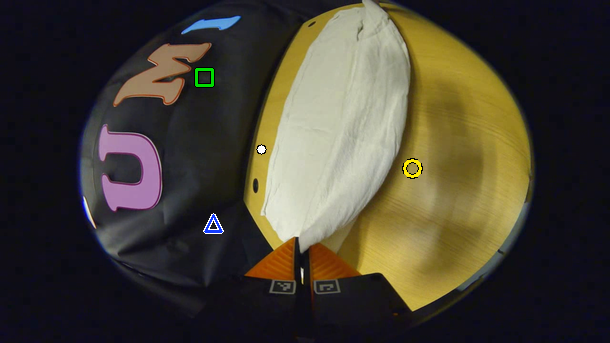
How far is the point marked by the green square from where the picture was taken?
about 30.5 cm
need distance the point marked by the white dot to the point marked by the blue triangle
about 37.6 cm
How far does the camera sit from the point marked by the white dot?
about 48.4 cm
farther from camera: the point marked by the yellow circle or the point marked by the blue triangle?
the point marked by the blue triangle
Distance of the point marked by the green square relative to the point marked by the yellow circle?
about 57.4 cm
